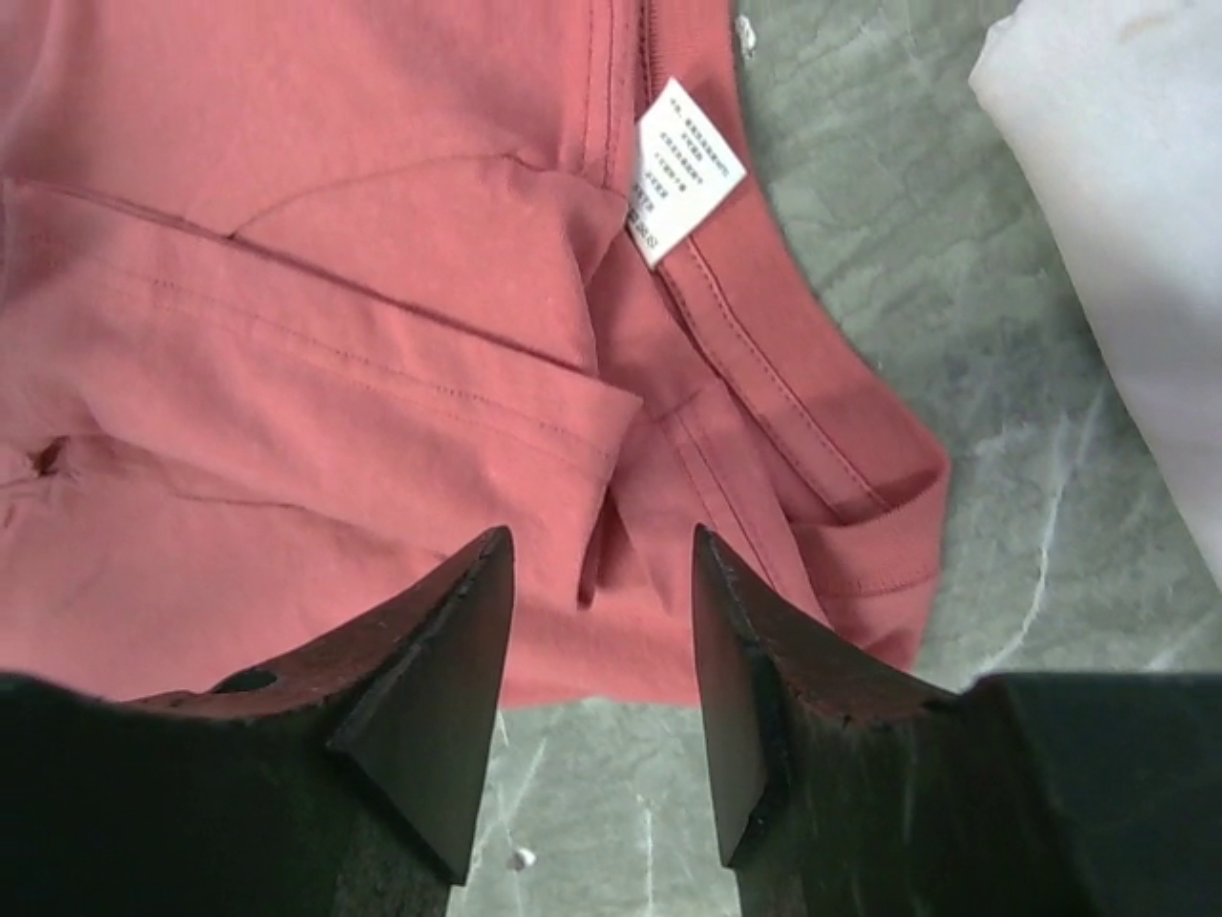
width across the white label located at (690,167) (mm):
26
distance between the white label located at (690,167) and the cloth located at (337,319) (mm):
99
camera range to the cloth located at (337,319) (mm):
196
